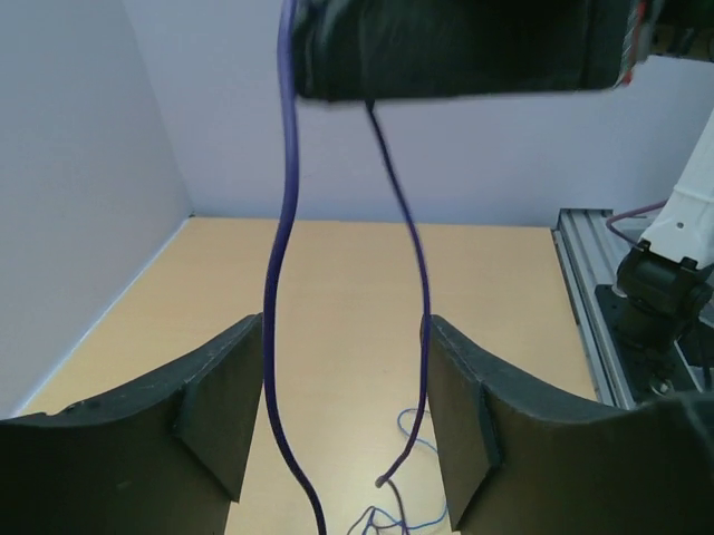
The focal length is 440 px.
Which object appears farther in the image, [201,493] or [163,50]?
[163,50]

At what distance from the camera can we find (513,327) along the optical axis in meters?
0.605

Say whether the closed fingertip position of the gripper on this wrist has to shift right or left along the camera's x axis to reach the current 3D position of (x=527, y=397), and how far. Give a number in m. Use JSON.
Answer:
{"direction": "right", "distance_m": 0.035}

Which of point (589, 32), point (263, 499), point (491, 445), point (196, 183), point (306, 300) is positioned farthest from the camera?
point (196, 183)

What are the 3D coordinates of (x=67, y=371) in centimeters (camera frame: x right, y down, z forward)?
(-40.5, 13.6, 59.8)

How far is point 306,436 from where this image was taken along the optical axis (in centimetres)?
49.8

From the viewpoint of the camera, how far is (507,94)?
0.367 feet

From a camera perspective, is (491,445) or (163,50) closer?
(491,445)

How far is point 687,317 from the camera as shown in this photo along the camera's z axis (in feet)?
1.586

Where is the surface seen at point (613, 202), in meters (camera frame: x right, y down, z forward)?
(0.455, -0.129, 0.778)

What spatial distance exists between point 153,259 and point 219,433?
0.787 metres

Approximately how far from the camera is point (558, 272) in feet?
2.248

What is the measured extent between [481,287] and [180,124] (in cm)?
62.0

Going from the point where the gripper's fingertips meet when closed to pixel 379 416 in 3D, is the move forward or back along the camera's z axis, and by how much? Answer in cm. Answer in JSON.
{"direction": "forward", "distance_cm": 36.2}

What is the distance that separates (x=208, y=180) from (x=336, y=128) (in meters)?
0.293

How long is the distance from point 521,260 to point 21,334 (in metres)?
0.730

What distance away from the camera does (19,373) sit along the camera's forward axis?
0.558 m

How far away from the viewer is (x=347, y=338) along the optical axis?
0.612 metres

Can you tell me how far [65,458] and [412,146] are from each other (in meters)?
0.770

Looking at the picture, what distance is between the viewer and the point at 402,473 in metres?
0.456

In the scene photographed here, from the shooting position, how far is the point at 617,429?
4.1 cm

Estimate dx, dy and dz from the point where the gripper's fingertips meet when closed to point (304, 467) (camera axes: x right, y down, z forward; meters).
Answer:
(-0.055, 0.193, 0.320)

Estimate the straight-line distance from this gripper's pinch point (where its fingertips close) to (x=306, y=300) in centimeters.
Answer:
53.7

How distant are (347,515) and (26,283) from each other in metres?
0.495

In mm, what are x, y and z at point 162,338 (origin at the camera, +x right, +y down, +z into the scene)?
(-290, 95, 638)

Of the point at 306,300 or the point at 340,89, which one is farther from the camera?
the point at 306,300

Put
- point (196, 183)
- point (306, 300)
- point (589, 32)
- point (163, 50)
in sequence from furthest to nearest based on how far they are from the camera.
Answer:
point (196, 183) > point (163, 50) > point (306, 300) > point (589, 32)
